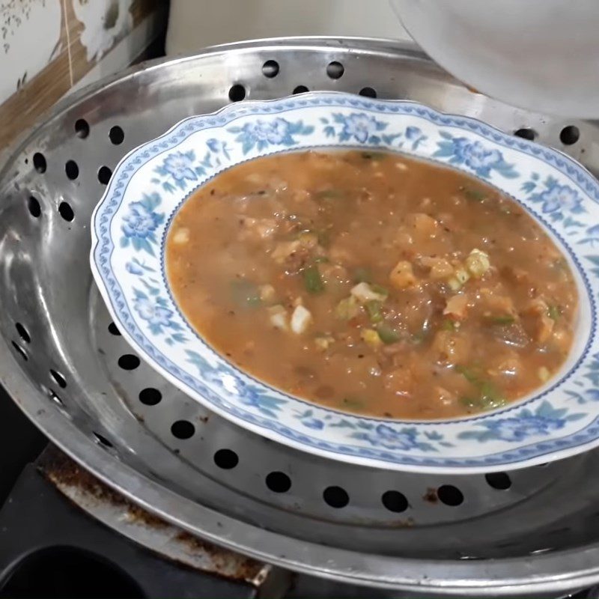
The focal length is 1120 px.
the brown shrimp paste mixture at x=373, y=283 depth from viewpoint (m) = 0.438
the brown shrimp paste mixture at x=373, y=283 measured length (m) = 0.160
